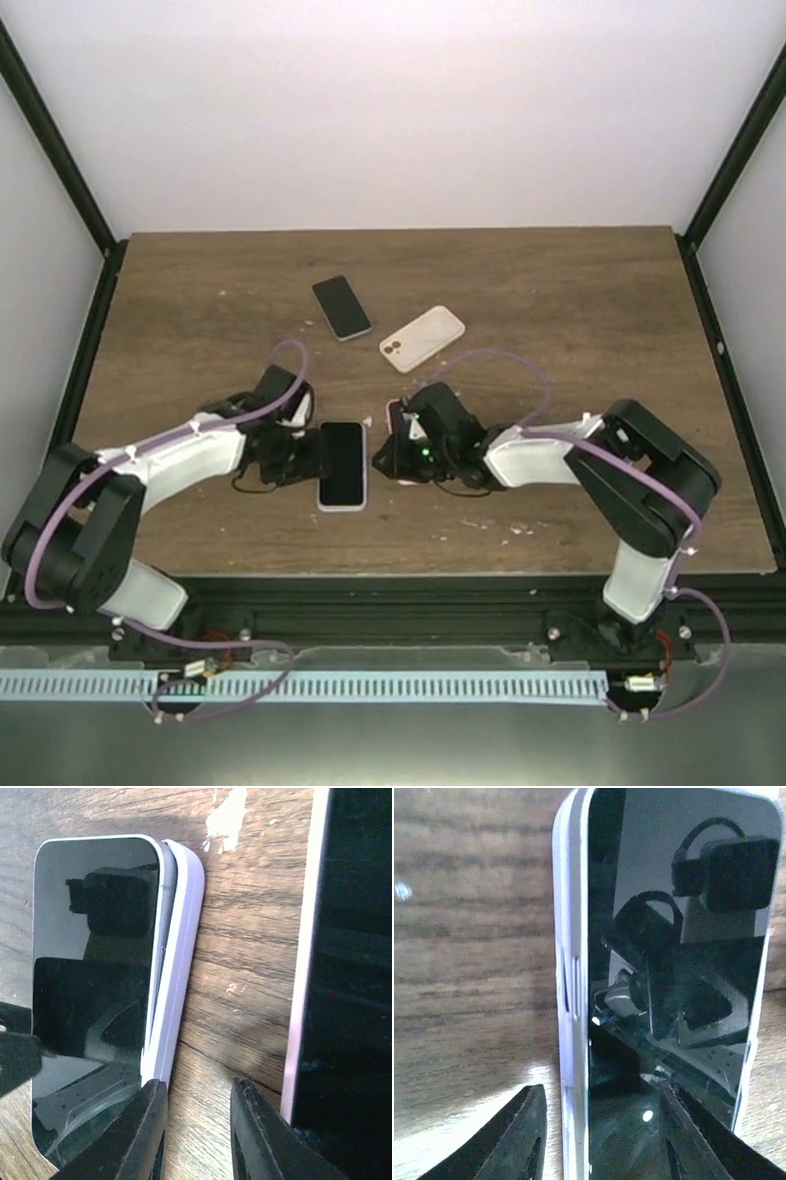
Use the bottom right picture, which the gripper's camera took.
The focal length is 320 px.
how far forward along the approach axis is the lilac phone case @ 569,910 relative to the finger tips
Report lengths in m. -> About 0.018m
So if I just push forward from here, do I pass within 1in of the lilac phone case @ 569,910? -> No
